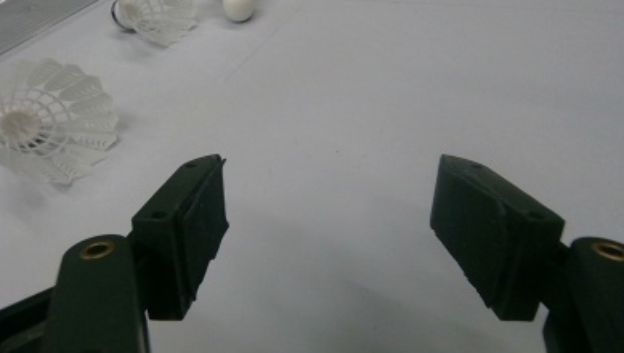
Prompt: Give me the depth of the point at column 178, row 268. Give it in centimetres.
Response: ~6.8 centimetres

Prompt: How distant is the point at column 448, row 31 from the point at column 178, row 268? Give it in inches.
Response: ~9.6 inches

